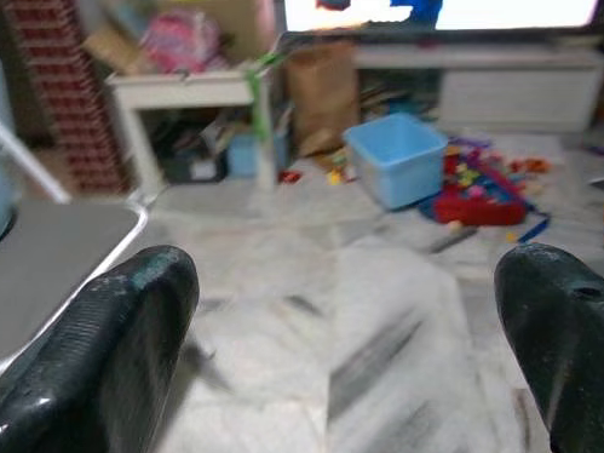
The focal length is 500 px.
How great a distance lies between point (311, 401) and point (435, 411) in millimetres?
247

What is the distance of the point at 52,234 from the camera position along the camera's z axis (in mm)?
844

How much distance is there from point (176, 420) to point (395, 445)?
430 millimetres

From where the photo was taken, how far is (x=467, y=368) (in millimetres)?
1037

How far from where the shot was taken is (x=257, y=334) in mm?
1148

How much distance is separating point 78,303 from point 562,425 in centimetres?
7.7

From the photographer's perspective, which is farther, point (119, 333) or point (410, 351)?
point (410, 351)

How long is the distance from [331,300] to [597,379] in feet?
3.83

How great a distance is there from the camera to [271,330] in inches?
45.65

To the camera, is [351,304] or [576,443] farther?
[351,304]

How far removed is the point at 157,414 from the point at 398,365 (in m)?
1.03

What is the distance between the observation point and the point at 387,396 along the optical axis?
992 millimetres

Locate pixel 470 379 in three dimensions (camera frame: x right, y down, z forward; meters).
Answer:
(0.352, 0.320, 1.013)

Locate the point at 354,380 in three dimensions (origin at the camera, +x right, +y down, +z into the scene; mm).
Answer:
(110, 325, 1030)

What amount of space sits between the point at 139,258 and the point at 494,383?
106.1 cm

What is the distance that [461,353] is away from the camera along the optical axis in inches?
42.15

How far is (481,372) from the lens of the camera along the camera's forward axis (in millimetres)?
1026

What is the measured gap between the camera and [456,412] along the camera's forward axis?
0.95 metres

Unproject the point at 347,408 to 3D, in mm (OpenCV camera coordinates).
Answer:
(92, 365, 977)

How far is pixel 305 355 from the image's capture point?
1092 millimetres
